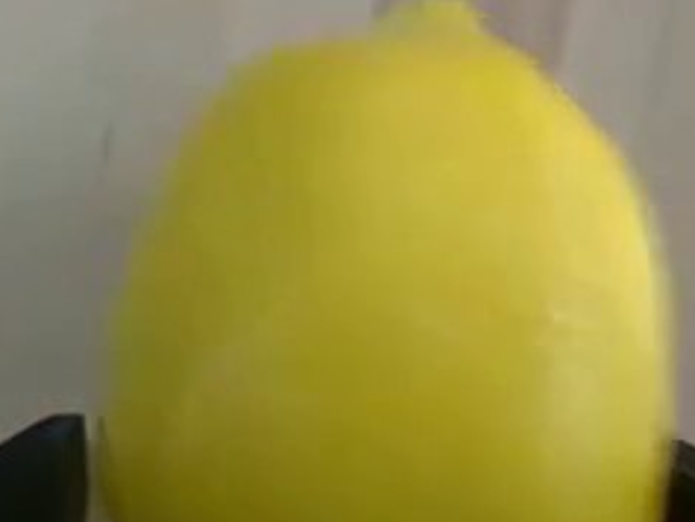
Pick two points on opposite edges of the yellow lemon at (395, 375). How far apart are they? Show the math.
Actual span ≈ 4.9 cm
Edge pixels: (109, 375), (673, 375)
Span in pixels = 673 − 109 = 564 px
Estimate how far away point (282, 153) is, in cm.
8.0
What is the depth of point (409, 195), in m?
0.076
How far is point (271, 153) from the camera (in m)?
0.081
